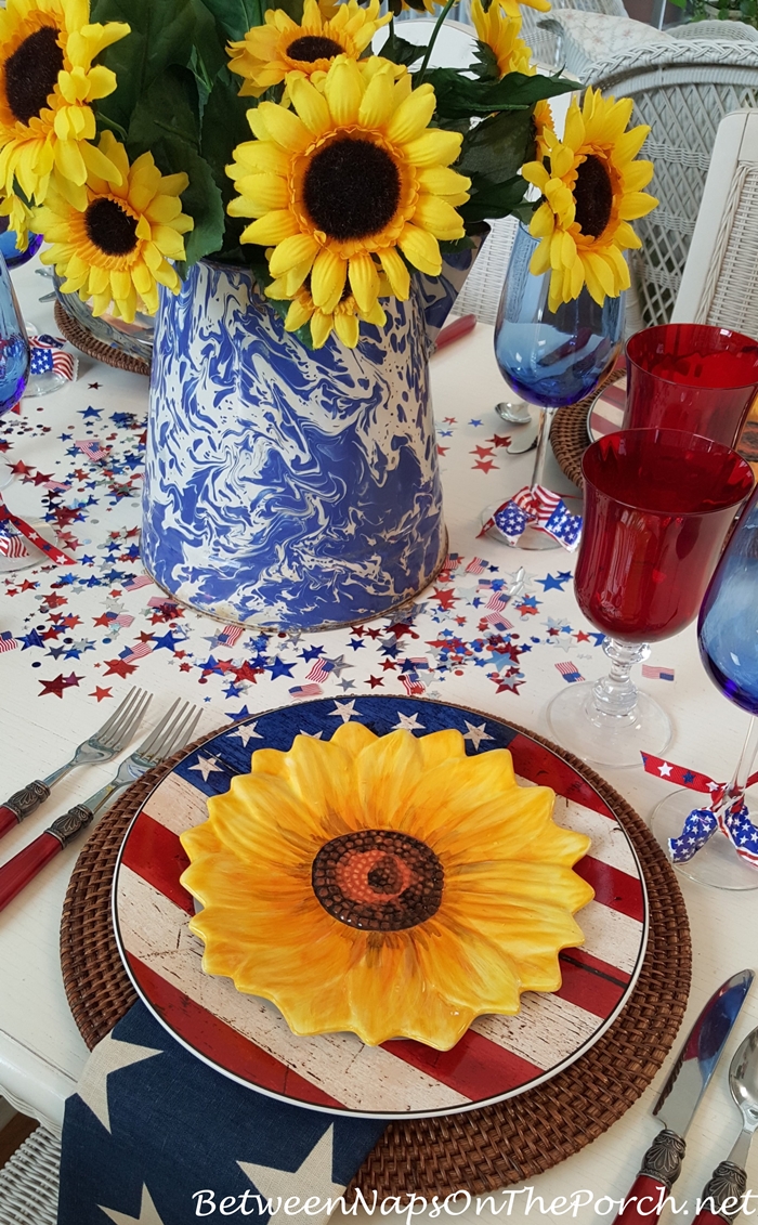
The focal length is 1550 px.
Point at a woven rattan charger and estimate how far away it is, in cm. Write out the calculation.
Location: (453, 1136)
Edge pixels: (62, 945), (654, 1072)
Apparent size = √((654 − 62)² + (1072 − 945)²) = 605 px
Physical size ≈ 30.0 cm
Depth = focal length × physical size ÷ apparent size = 1550 × 30.0 ÷ 605 = 76.9 cm
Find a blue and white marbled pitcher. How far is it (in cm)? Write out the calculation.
Location: (292, 457)
Edge pixels: (249, 273), (297, 626)
Apparent size = √((297 − 249)² + (626 − 273)²) = 356 px
Physical size ≈ 22.7 cm
Depth = focal length × physical size ÷ apparent size = 1550 × 22.7 ÷ 356 = 98.8 cm
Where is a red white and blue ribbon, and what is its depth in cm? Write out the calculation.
Location: (536, 517)
Edge pixels: (495, 511), (580, 522)
Apparent size = √((580 − 495)² + (522 − 511)²) = 86 px
Physical size ≈ 6.3 cm
Depth = focal length × physical size ÷ apparent size = 1550 × 6.3 ÷ 86 = 113.5 cm
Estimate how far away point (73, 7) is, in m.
0.774
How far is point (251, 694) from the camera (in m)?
1.000
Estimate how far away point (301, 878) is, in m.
0.819
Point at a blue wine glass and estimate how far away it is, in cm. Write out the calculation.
Location: (551, 351)
Edge pixels: (522, 225), (551, 546)
Apparent size = √((551 − 522)² + (546 − 225)²) = 322 px
Physical size ≈ 22.6 cm
Depth = focal length × physical size ÷ apparent size = 1550 × 22.6 ÷ 322 = 108.8 cm
